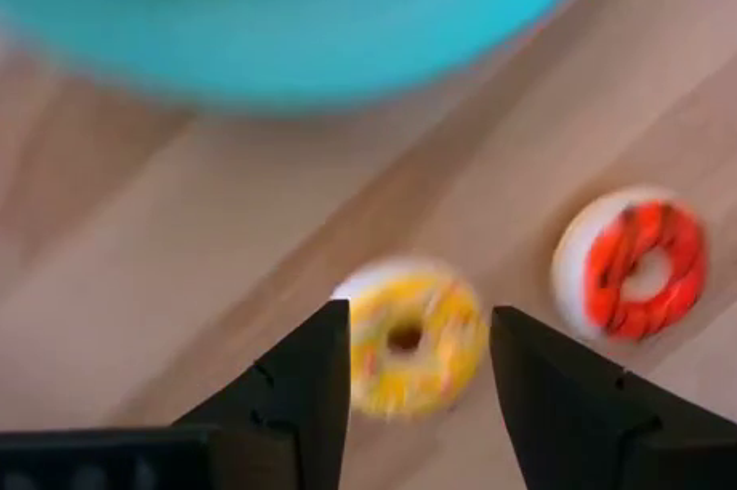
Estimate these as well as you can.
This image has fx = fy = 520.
My fingers vs the small yellow-iced toy donut located at (409, 335): how far apart, left to right?

2 mm left to line up with the small yellow-iced toy donut located at (409, 335).

My fingers vs the red-iced toy donut located at (630, 263): how far apart, left to right?

63 mm right to line up with the red-iced toy donut located at (630, 263).

Going 70 mm along the direction the fingers point: short of the red-iced toy donut located at (630, 263) still? Reply YES or NO.

NO

Along the direction of approach, how far does the small yellow-iced toy donut located at (409, 335) lie ahead of the tips?

Estimated 30 mm.

